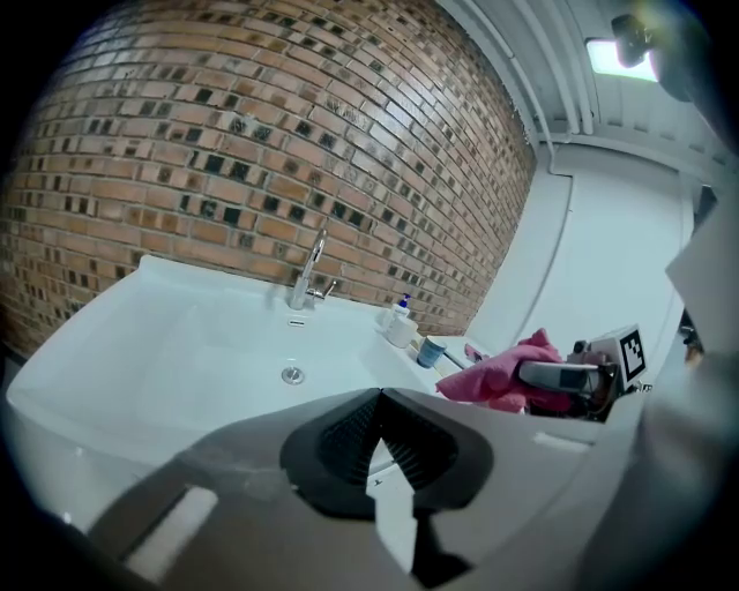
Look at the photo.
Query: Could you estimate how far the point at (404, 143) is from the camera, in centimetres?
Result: Roughly 50.9 centimetres from the viewpoint.
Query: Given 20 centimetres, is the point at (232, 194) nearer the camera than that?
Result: No
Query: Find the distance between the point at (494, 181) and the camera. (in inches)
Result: The point at (494, 181) sits about 31.5 inches away.
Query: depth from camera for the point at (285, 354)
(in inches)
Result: I'd say 18.8 inches.
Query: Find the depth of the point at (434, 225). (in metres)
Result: The point at (434, 225) sits about 0.735 metres away.
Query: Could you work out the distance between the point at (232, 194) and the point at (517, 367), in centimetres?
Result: Approximately 69.5 centimetres.
